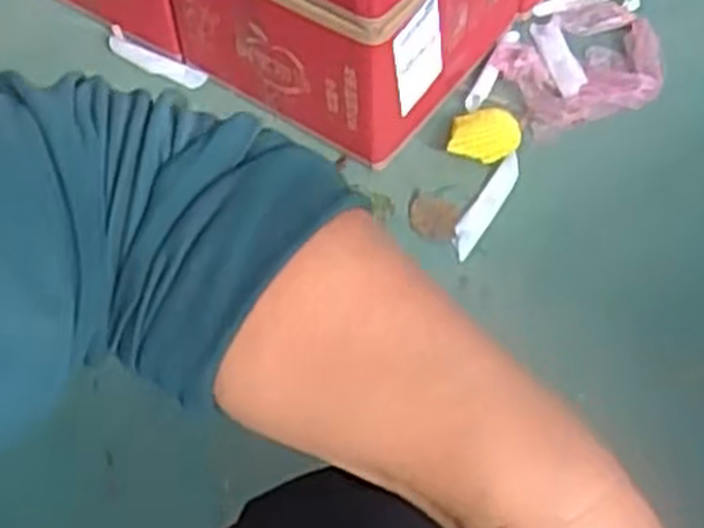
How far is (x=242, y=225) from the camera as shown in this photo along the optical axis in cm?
29.1

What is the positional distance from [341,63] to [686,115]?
413 millimetres

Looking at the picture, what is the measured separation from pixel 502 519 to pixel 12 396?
0.132 metres

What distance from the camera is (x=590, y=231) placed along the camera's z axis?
1.102 meters

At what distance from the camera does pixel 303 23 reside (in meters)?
0.974

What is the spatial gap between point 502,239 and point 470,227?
0.128 feet

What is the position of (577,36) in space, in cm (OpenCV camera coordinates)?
(27.1, -27.6, 119.2)

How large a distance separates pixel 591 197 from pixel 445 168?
6.47 inches

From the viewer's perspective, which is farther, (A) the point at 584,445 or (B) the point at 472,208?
(B) the point at 472,208

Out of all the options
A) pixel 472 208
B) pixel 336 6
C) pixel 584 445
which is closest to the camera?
pixel 584 445

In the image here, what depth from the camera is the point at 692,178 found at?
109.9cm

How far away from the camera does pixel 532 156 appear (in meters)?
1.094

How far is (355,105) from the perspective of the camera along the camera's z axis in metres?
1.011

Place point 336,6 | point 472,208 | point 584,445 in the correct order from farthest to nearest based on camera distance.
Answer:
point 472,208, point 336,6, point 584,445

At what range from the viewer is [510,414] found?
0.846 ft

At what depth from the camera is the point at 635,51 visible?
1.150 m

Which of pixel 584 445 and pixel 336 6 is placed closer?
pixel 584 445

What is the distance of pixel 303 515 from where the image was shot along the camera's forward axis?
0.491m

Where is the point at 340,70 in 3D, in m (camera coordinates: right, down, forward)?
(-0.012, -0.197, 0.990)

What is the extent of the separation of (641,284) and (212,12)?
0.557 metres

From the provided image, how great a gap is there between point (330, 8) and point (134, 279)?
675 millimetres

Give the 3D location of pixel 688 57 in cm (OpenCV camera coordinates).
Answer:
(39.5, -24.4, 117.6)
